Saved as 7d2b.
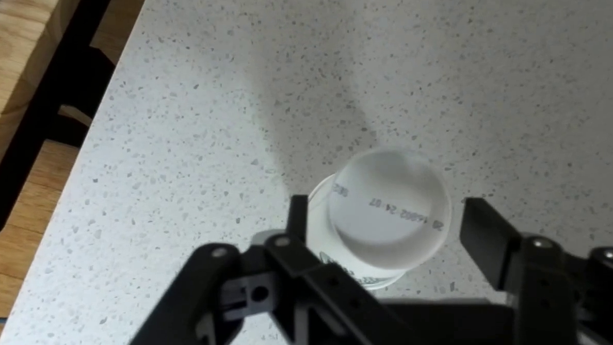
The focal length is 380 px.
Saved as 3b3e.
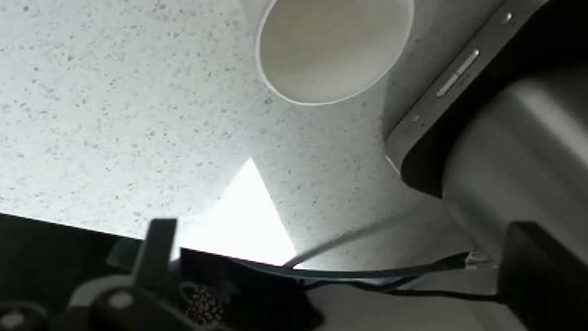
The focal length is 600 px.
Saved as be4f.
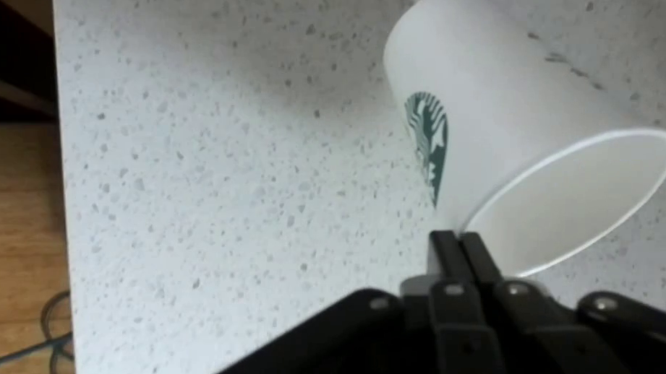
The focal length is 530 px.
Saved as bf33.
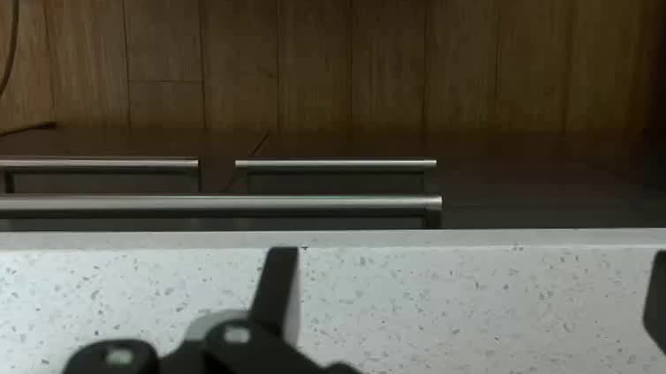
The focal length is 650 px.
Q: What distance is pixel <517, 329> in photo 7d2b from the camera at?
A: 2.9 inches
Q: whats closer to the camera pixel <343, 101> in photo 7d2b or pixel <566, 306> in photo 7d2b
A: pixel <566, 306> in photo 7d2b
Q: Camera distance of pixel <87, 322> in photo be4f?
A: 9.8 inches
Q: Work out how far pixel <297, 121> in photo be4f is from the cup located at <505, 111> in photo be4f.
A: 4.8 inches
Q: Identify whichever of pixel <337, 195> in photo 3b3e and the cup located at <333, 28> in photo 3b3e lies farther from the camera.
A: pixel <337, 195> in photo 3b3e
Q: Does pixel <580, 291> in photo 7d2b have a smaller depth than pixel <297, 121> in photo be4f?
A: yes
